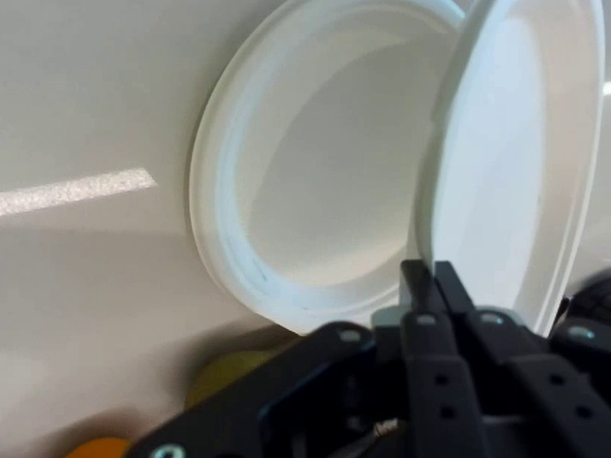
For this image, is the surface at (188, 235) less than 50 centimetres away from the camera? Yes
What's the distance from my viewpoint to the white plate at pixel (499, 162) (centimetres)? 20.4 centimetres
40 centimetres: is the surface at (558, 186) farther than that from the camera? No
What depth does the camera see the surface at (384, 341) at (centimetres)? 12.7 centimetres
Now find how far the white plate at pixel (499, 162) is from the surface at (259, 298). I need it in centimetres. 17.3 centimetres
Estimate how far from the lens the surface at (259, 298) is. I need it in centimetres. 32.8 centimetres
